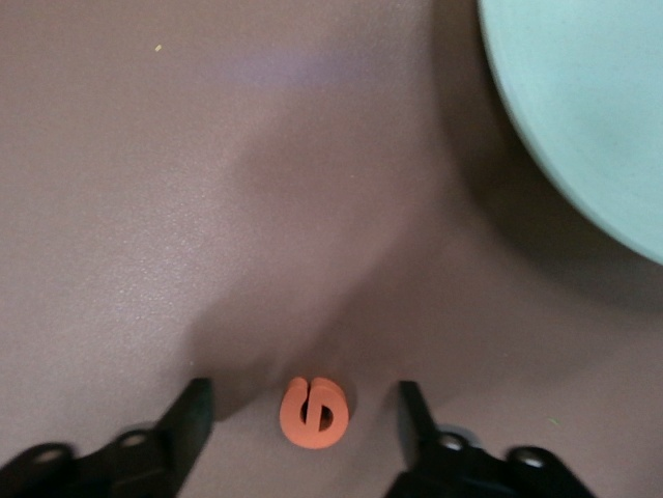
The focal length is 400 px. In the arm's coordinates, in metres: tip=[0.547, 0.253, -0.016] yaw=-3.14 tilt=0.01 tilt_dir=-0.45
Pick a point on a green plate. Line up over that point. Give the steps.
Green plate: at (591, 103)
Spot straight below the gripper: (307, 396)
Gap right in the image ≈ 0.097 m
Gap up in the image ≈ 0.111 m
Image right, in the arm's axes = (cos(yaw), sin(yaw)) = (cos(-3.14), sin(-3.14)) = (-1.000, -0.002)
Image up, in the arm's axes = (-sin(yaw), cos(yaw)) = (0.002, -1.000)
Move = gap right × image right + gap up × image up = 0.097 × (-1.000, -0.002) + 0.111 × (0.002, -1.000) = (-0.097, -0.111) m
Goal = tip + move = (0.547, 0.253) + (-0.097, -0.111) = (0.450, 0.142) m
Distance to move = √((-0.097)² + (-0.111)²) = 0.147 m
Lined up already (within 0.02 m)? 0.147 ≥ 0.02, so no
